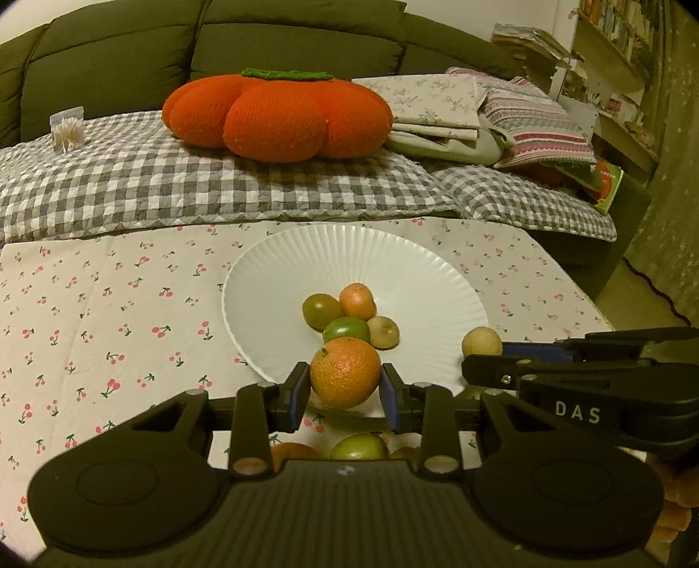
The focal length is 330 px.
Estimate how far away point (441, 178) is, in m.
0.59
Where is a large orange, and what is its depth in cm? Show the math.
Pixel: (345, 367)
Edge pixels: (345, 337), (345, 409)
Size in the image = 409 - 337 = 72 px
Physical size: about 3.3 cm
Distance = focal length * physical size / size in the image = 330 * 3.3 / 72 = 15.1 cm
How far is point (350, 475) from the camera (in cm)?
5.8
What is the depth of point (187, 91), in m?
0.35
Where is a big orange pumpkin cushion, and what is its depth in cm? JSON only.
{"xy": [280, 117], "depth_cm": 33.8}
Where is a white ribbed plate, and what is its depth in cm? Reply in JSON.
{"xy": [418, 290], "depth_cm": 30.0}
